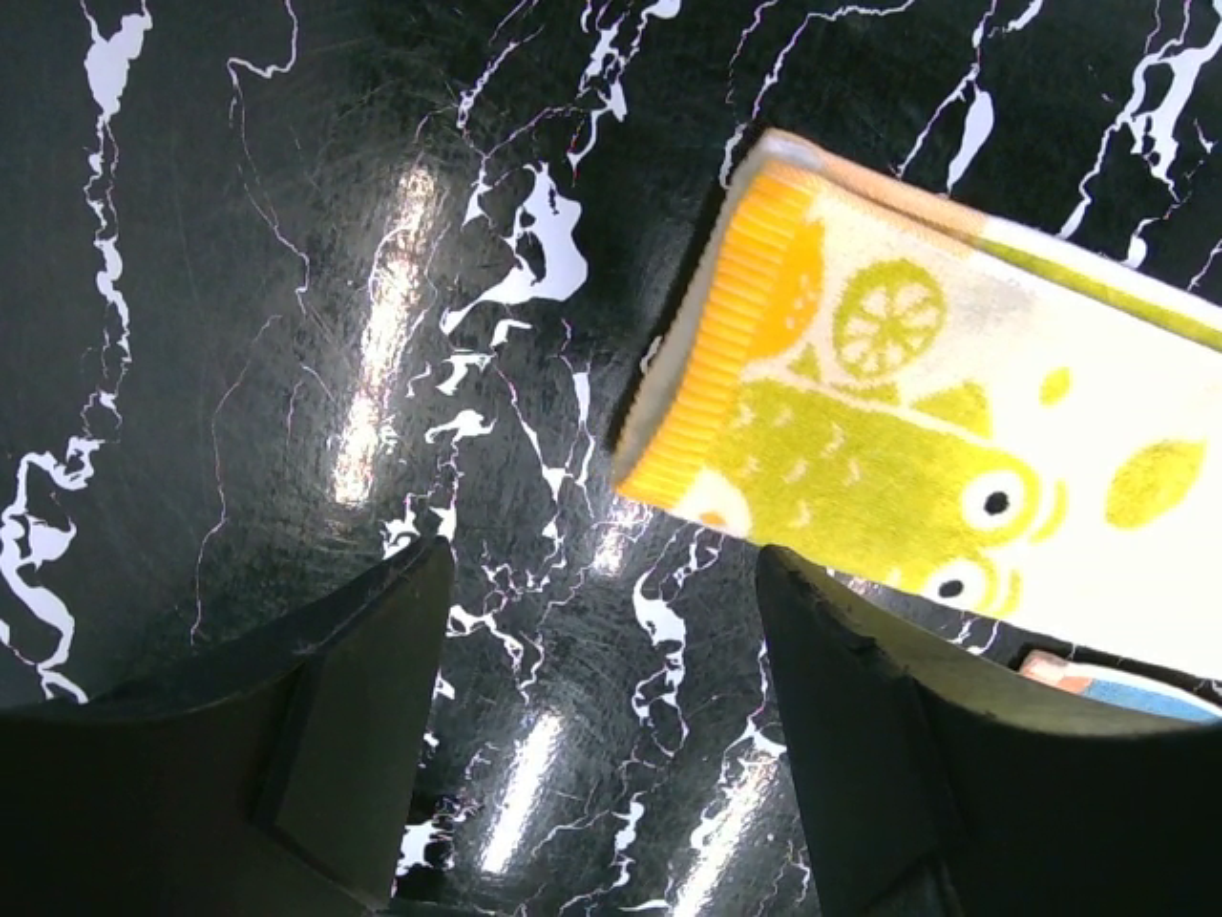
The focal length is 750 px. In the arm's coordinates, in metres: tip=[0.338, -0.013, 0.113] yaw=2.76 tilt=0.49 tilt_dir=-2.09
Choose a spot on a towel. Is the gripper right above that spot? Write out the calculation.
Towel: at (902, 386)
Where the gripper would land: (585, 407)
Error right in the picture ≈ 0.099 m
Error up in the picture ≈ 0.011 m
Picture right, in the arm's axes = (cos(yaw), sin(yaw)) = (cos(2.76), sin(2.76)) = (-0.928, 0.372)
Picture up, in the arm's axes = (-sin(yaw), cos(yaw)) = (-0.372, -0.928)
Move = error right * picture right + error up * picture up = 0.099 * (-0.928, 0.372) + 0.011 * (-0.372, -0.928) = (-0.096, 0.027) m
New position = tip + move = (0.338, -0.013) + (-0.096, 0.027) = (0.242, 0.014) m
Distance to move = sqrt((-0.096)^2 + 0.027^2) = 0.100 m
Lined up (within 0.02 m)? 0.100 >= 0.02, so no
